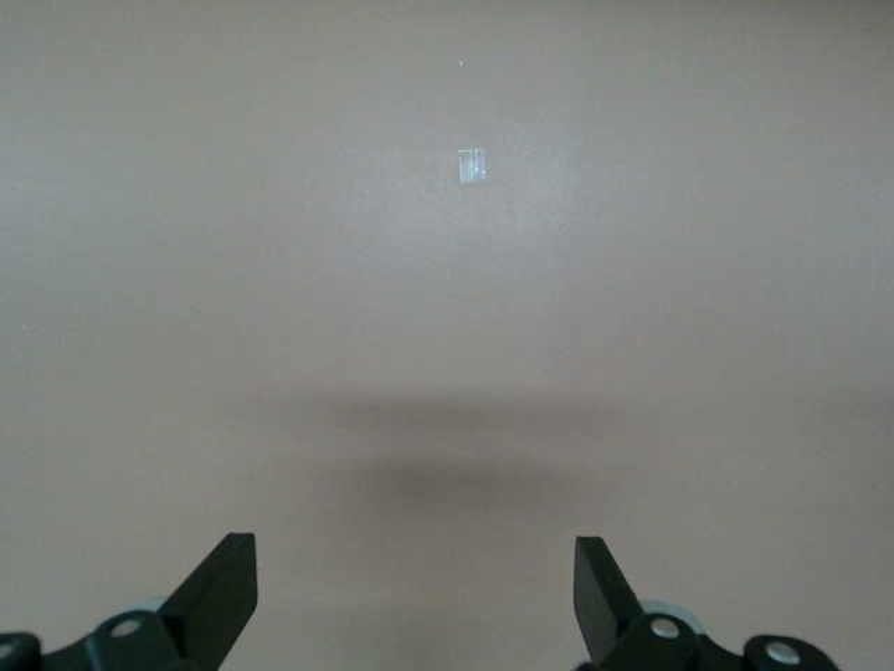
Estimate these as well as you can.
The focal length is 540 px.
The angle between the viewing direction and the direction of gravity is 8°.
